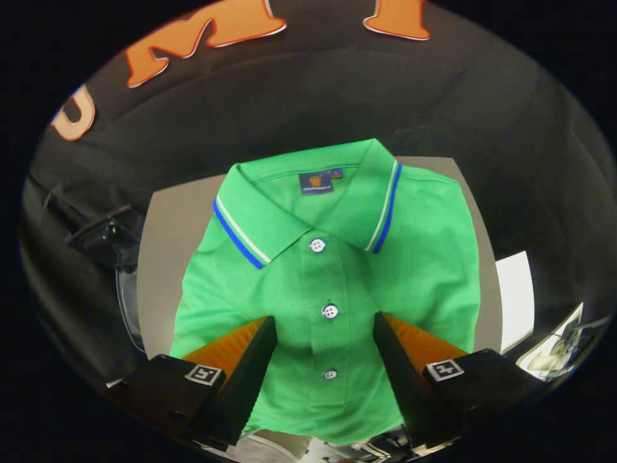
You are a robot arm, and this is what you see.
3D dist point [215, 108] to the grey table at [167, 257] (cm):
48.8
point [330, 108] or the folded green polo shirt at [331, 283] in front:
folded green polo shirt at [331, 283]
depth of the grey table at [167, 257] (cm):
19.6
measured depth of point [411, 193] (cm):
17.9
the folded green polo shirt at [331, 283] → point [411, 193] length (cm):
12.3
measured depth of point [215, 108] (cm):
43.8
point [234, 185] distance from lens (cm):
18.5
point [343, 313] vs point [236, 220] closest:
point [343, 313]
